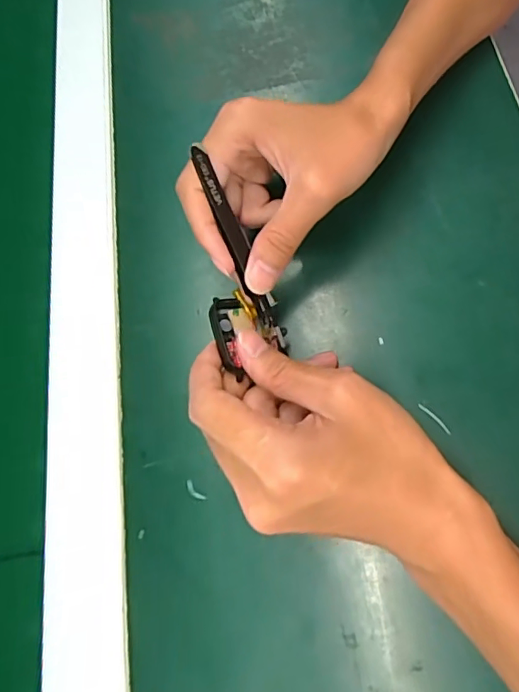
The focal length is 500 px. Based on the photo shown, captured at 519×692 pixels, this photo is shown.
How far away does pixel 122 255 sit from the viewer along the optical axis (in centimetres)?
34.3

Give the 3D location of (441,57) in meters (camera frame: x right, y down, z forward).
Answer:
(0.119, -0.191, 0.286)

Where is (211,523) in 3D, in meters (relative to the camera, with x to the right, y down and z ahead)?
(-0.021, 0.087, 0.311)

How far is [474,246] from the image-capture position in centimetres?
30.6

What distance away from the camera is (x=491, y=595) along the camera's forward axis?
0.233 meters

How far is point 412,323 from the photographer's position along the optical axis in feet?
1.009

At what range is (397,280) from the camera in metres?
0.310

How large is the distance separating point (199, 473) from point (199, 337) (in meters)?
0.075

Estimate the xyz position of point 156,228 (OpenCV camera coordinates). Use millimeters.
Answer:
(-68, -82, 345)

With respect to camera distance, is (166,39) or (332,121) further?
(166,39)

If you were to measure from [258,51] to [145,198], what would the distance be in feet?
0.475

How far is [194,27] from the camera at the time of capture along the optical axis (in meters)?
0.366

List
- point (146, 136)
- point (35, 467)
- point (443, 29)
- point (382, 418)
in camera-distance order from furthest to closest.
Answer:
point (35, 467) → point (146, 136) → point (443, 29) → point (382, 418)

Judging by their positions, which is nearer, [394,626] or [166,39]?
[394,626]

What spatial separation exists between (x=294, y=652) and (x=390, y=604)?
0.170 feet

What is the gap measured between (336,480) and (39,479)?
54.1 centimetres

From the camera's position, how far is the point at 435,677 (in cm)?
28.4

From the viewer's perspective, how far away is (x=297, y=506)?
235mm

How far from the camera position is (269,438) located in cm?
23.2

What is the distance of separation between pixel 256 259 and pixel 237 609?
0.577 feet

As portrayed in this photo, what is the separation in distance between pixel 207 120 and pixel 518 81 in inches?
40.88

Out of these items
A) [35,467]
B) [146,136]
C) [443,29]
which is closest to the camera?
[443,29]
